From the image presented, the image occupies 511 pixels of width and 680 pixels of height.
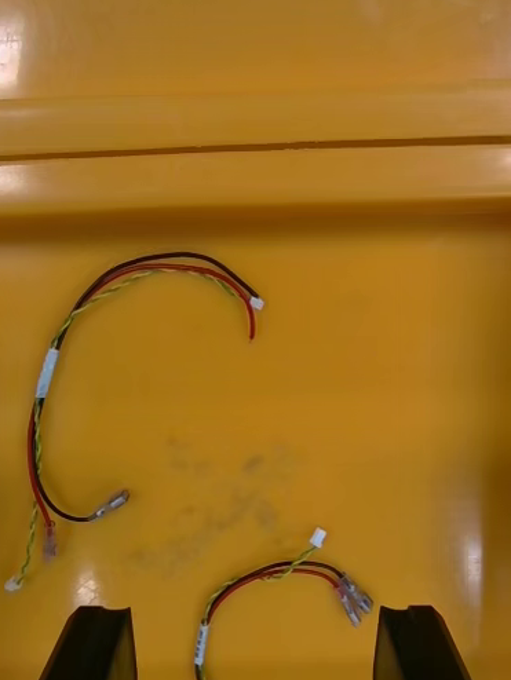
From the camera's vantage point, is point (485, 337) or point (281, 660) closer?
point (485, 337)

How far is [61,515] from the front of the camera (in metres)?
0.25

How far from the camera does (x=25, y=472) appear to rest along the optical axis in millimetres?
251

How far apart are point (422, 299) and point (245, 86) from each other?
113mm

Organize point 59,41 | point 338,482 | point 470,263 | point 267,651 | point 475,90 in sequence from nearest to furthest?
point 475,90, point 59,41, point 470,263, point 338,482, point 267,651

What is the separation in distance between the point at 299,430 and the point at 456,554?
0.10 metres

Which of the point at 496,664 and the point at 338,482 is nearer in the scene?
the point at 338,482

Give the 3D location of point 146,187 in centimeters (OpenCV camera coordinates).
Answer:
(-3.2, -4.5, 16.1)

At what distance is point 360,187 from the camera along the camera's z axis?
161mm

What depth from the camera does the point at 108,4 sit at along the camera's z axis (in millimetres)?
207

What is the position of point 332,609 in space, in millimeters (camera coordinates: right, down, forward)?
(39, 136, 269)

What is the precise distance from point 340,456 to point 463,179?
0.14 meters

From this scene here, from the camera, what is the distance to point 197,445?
249 millimetres

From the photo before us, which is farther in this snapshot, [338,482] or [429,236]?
[338,482]

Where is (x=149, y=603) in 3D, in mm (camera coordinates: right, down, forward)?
(-53, 133, 268)

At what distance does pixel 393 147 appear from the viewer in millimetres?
159

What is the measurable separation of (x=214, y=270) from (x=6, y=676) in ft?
0.79

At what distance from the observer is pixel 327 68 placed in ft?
0.70

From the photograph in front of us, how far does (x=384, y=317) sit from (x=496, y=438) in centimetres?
8.0

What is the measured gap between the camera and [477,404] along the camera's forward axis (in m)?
0.25

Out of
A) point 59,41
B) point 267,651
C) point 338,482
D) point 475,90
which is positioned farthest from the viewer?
point 267,651

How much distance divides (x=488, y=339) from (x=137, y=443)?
164 millimetres

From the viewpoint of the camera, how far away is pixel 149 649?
0.28 meters
